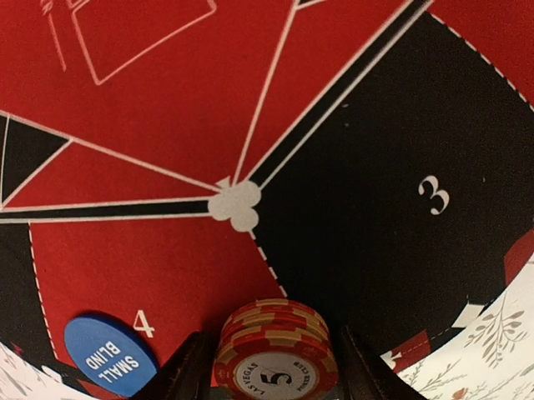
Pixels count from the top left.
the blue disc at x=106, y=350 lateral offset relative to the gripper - left: 7.0 cm
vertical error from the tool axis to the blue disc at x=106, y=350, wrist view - down: 1.2 cm
